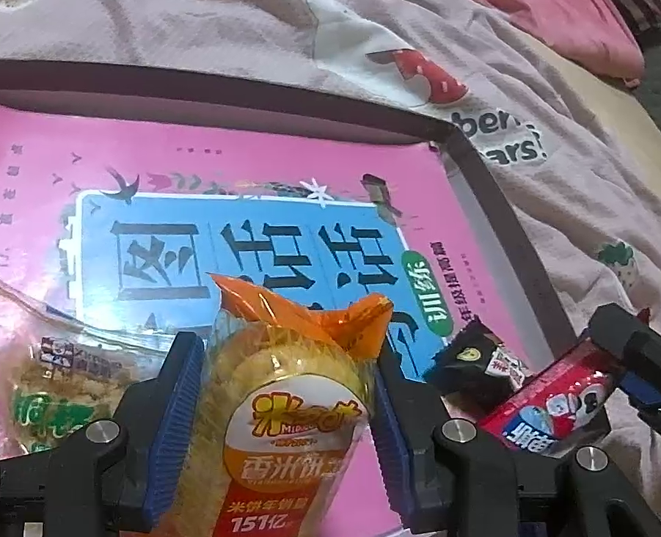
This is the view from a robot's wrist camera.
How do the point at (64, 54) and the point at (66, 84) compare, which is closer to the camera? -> the point at (66, 84)
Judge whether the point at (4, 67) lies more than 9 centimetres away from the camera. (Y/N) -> Y
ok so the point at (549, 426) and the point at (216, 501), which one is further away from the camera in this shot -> That would be the point at (549, 426).
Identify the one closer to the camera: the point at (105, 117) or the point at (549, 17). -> I'd say the point at (105, 117).
